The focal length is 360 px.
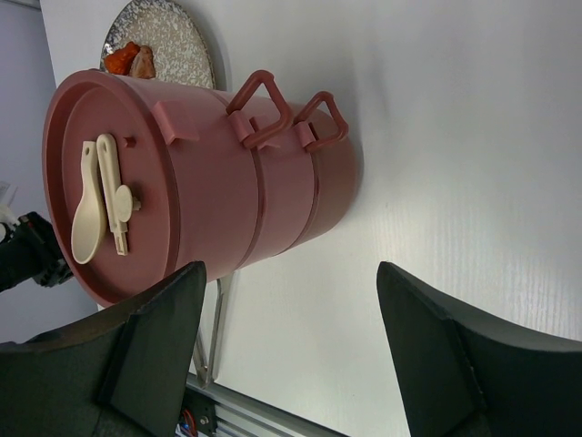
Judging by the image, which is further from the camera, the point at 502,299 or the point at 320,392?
the point at 320,392

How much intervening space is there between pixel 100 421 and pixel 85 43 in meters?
0.72

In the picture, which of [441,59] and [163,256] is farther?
[441,59]

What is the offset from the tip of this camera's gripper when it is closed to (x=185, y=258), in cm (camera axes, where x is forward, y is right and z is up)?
(4.3, -5.7, 0.0)

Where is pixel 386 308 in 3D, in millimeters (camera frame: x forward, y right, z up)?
(136, 35, -33)

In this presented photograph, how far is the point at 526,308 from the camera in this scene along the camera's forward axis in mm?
297

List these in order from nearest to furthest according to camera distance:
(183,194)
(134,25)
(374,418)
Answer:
(183,194) → (374,418) → (134,25)

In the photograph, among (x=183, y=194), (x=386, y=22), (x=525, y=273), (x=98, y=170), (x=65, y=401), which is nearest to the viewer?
(x=65, y=401)

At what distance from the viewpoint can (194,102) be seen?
20.1cm

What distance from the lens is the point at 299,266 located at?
1.408ft

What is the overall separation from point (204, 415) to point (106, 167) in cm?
52.5

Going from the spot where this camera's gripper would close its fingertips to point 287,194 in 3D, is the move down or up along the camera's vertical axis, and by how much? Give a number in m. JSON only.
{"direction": "up", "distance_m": 0.039}

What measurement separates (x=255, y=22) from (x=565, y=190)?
0.35m

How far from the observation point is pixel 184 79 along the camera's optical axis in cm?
47.6

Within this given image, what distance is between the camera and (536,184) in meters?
0.28

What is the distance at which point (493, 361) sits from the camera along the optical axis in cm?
6.4

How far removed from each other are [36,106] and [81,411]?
851mm

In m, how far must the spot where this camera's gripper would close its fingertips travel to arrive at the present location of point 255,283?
0.34

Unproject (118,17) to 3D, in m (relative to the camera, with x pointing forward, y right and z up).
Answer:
(0.513, -0.257, 0.298)

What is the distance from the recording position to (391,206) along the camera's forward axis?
1.146ft

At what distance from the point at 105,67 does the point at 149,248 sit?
1.584ft

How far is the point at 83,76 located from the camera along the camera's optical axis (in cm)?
19.6

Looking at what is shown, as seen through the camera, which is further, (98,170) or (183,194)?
(98,170)

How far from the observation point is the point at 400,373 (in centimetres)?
11.8

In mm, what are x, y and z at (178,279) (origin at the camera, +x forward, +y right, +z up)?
(119, -39, -19)

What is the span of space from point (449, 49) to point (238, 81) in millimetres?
242

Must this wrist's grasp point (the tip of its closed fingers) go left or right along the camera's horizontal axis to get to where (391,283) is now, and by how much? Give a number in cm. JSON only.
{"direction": "right", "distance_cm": 3.7}
